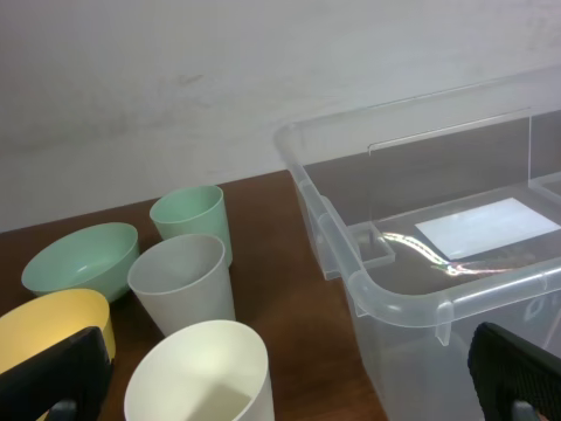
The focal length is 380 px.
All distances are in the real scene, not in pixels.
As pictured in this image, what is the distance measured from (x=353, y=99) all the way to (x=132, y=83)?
33.3 centimetres

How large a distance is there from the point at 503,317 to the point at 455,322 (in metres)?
0.028

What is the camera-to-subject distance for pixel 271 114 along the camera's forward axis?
1.955ft

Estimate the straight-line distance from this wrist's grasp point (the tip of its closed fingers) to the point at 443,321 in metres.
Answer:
0.089

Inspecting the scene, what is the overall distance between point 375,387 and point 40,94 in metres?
0.570

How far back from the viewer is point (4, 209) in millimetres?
607

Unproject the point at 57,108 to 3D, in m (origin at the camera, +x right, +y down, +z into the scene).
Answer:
(-0.319, -0.147, 0.553)

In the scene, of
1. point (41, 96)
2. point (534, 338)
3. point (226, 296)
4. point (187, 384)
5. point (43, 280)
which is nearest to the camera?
point (534, 338)

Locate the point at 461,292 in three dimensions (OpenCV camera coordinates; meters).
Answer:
(0.075, 0.034, 0.155)

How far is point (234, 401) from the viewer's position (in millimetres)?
253

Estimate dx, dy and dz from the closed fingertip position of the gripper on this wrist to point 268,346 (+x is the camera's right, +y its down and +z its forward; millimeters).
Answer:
(-13, 82, 226)

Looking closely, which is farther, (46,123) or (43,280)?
(46,123)

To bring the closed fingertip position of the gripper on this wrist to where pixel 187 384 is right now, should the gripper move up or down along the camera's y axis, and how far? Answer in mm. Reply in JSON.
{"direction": "down", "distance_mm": 78}

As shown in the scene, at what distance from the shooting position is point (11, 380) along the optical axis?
6.8cm

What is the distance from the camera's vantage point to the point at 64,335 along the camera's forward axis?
348 millimetres

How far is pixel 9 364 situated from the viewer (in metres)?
0.319

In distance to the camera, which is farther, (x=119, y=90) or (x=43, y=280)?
(x=119, y=90)

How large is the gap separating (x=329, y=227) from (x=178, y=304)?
136 millimetres

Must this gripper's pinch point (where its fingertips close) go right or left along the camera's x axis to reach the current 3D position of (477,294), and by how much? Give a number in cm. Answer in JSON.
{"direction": "right", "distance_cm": 7.9}

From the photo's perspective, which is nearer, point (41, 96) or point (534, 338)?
point (534, 338)

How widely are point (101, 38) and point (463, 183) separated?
1.665 feet

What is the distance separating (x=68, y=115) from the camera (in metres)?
0.559

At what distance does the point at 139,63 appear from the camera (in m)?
0.540

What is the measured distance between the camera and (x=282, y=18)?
53.6cm

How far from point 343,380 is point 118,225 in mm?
318

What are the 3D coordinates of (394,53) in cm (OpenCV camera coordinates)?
(17.6, -24.2, 57.7)

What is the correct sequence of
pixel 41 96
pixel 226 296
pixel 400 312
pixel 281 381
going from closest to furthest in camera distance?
pixel 400 312
pixel 281 381
pixel 226 296
pixel 41 96
